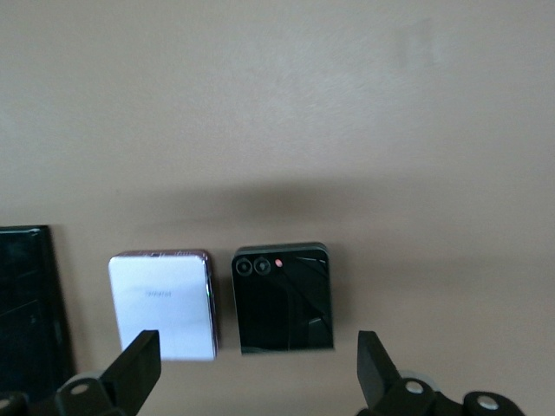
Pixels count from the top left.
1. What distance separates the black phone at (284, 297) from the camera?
About 243 millimeters
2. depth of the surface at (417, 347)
About 266 millimeters
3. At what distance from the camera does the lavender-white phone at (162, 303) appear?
About 250 millimeters
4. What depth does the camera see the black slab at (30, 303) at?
About 262 millimeters
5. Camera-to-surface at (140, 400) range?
About 130 millimeters
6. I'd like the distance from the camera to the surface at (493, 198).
About 239 millimeters
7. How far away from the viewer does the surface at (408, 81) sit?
About 226 millimeters
